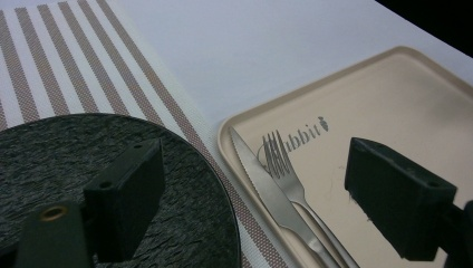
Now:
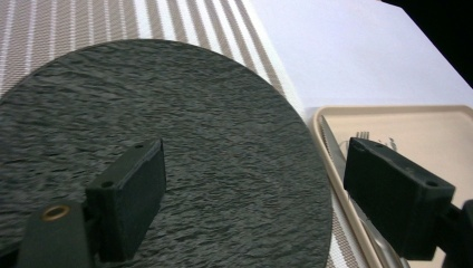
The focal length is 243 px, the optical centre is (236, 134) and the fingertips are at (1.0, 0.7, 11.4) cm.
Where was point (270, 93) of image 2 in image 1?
[157, 132]
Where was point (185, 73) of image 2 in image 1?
[56, 149]
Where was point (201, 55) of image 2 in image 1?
[70, 122]
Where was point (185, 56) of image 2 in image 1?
[51, 131]
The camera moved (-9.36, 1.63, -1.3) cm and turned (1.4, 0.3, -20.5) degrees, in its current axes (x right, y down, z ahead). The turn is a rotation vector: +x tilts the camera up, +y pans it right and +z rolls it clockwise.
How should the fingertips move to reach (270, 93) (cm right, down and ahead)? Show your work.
Match in image 1: (157, 132)
Lens distortion: small
Corrected for the turn = (157, 132) rotated by (-1.4, -0.3, 20.5) degrees = (160, 110)
Parallax in x = 160 - 270 = -110 px
Pixels from centre = 160 - 236 = -76 px
Depth = (focal length · move right - pixels from centre · move ahead) / parallax = (243 · (-9.36) - (-76) · (-1.3)) / (-110) = (-2274.48 - 98.8) / (-110) = -2373.28 / (-110) = 21.6 cm
Right of the camera = (x - centre x) · depth / focal length = (270 - 236) · 21.6 / 243 = 3.0 cm
Down from the camera = (y - centre y) · depth / focal length = (93 - 134) · 21.6 / 243 = -3.6 cm
From the fingertips = (right, down, depth) - fingertips = (3.0, -3.6, 21.6) - (1.0, 0.7, 11.4) = (2.0, -4.3, 10.2) cm
Would closing now pinch that exact spot? no
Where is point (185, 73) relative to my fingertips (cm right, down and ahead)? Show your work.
Match in image 1: (56, 149)
Lens distortion: small
Corrected for the turn = (56, 149) rotated by (-1.4, -0.3, 20.5) degrees = (59, 90)
Parallax in x = 59 - 185 = -126 px
Pixels from centre = 59 - 236 = -177 px
Depth = (focal length · move right - pixels from centre · move ahead) / parallax = (243 · (-9.36) - (-177) · (-1.3)) / (-126) = (-2274.48 - 230.1) / (-126) = -2504.58 / (-126) = 19.9 cm
Right of the camera = (x - centre x) · depth / focal length = (185 - 236) · 19.9 / 243 = -4.2 cm
Down from the camera = (y - centre y) · depth / focal length = (73 - 134) · 19.9 / 243 = -5.0 cm
From the fingertips = (right, down, depth) - fingertips = (-4.2, -5.0, 19.9) - (1.0, 0.7, 11.4) = (-5.2, -5.7, 8.5) cm
Would closing now pinch that exact spot? no
